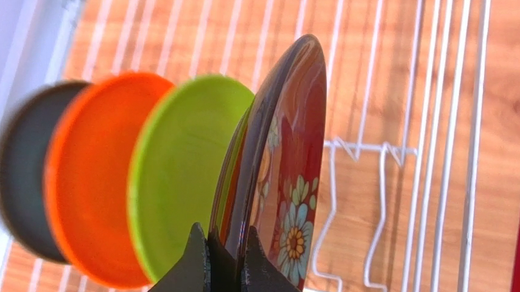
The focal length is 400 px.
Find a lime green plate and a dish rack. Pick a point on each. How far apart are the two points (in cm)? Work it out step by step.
Lime green plate: pixel (179, 174), depth: about 23.8 cm
Dish rack: pixel (383, 198), depth: about 30.3 cm
Gap in the image plane: about 14.9 cm
Depth gap = 30.3 - 23.8 = 6.5 cm
Total distance = sqrt(gap in the image plane^2 + depth gap^2) = sqrt(14.9^2 + 6.5^2) = 16.3 cm
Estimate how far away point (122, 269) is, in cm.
26.7
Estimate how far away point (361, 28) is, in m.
0.338
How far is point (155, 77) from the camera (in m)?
0.273
